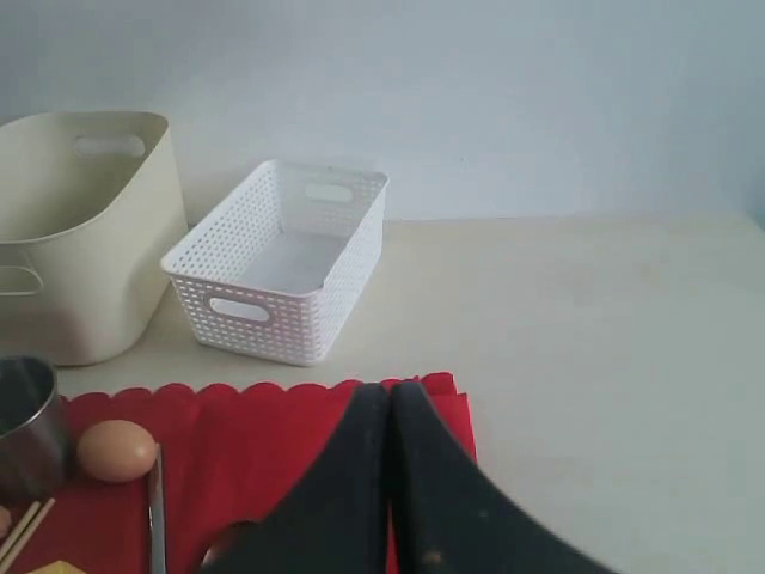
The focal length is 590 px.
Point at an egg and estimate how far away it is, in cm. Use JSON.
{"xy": [115, 449], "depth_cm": 41.2}
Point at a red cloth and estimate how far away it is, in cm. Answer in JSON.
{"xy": [237, 449], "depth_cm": 44.6}
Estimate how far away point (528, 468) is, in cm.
43.4
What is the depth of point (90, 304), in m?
0.486
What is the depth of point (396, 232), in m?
0.683
